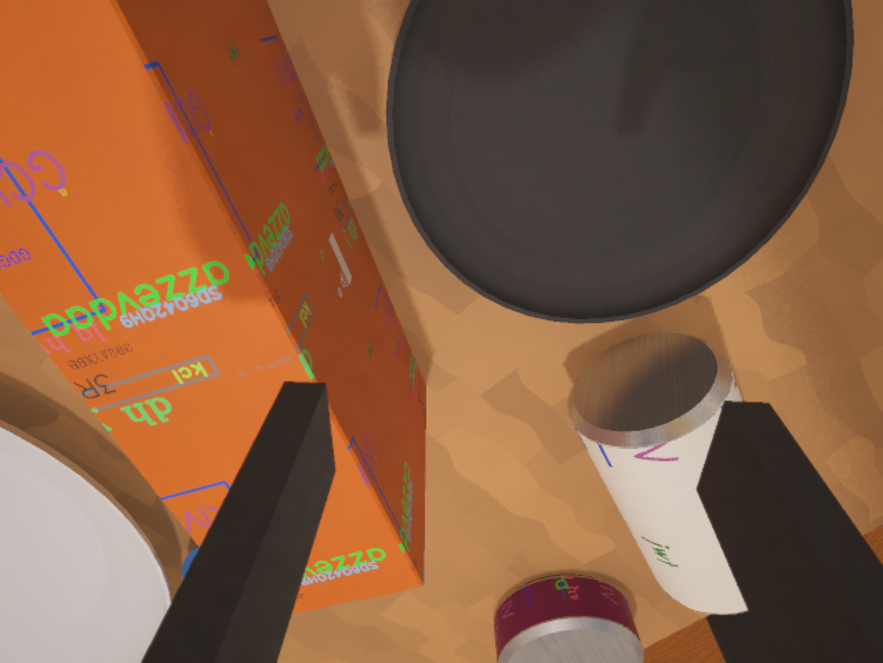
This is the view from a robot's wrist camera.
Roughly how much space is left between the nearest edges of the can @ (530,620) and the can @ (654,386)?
46 mm.
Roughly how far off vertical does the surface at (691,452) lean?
83 deg.
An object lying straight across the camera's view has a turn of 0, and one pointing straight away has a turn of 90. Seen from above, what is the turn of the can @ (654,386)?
62 deg.
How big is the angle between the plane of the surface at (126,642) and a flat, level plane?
26 deg.
